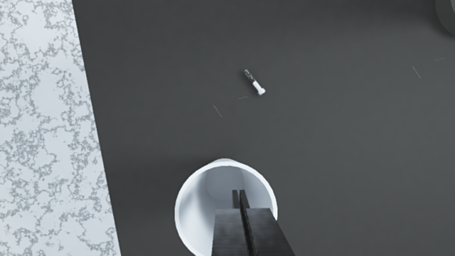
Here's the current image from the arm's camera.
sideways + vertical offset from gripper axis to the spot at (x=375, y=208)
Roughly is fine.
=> That's 18 cm to the right and 5 cm down.
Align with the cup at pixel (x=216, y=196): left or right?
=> Confirmed: left.
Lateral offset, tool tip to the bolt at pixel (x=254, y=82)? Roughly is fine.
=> Should be 3 cm to the right.
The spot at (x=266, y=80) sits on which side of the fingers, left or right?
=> Right, no doubt.
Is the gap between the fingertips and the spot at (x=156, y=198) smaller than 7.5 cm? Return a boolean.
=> false
